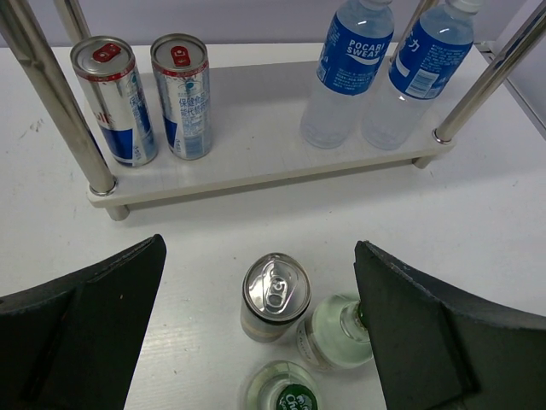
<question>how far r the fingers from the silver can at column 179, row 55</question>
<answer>9.0 inches</answer>
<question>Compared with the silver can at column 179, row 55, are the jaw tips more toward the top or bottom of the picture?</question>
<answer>Bottom</answer>
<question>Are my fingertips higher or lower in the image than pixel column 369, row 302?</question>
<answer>Higher</answer>
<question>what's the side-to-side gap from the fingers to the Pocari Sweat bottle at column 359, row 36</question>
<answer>Right: 3.3 inches</answer>
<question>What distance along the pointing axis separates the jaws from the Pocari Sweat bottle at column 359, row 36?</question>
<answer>9.4 inches</answer>
